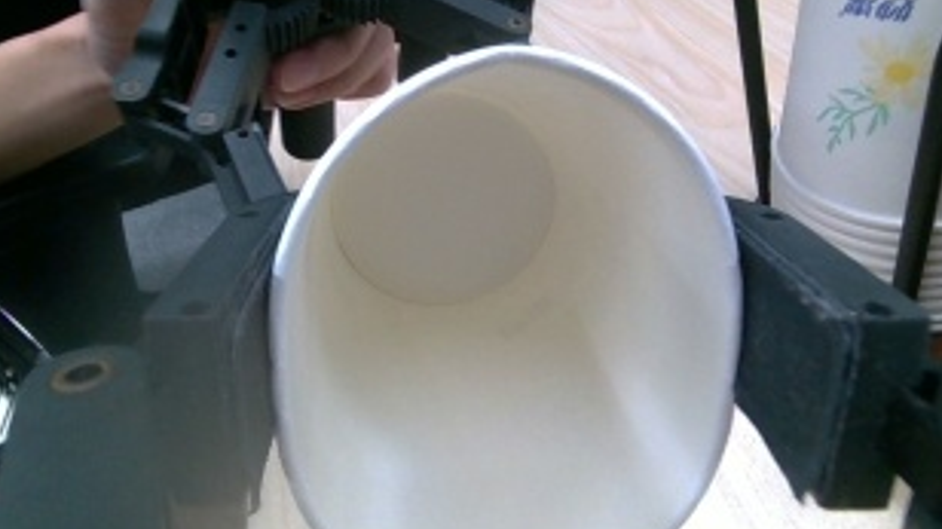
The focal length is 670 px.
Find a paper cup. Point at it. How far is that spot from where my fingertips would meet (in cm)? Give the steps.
Where the fingertips would meet: at (494, 236), depth ≈ 11.2 cm
Paper cup: at (509, 276), depth ≈ 16.0 cm
Forward = object depth - fingertip depth = 16.0 - 11.2 = 4.8 cm
Right of the fingertips ≈ 0.7 cm
Down from the fingertips ≈ 1.2 cm
Distance = sqrt(forward^2 + right^2 + down^2) = sqrt(4.8^2 + 0.7^2 + 1.2^2) = 5.0 cm
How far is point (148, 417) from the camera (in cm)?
5.8
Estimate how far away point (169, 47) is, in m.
0.18
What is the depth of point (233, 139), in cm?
16.6
